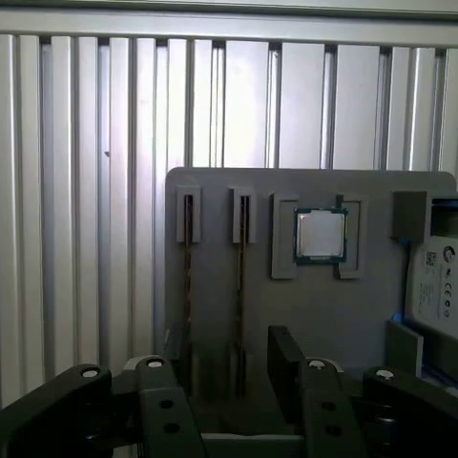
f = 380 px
Prompt: Could you tell me whether the square CPU chip seen at x=319, y=226 would fit into a gap 0.73 inches wide?
1: Yes
2: No
Response: 2

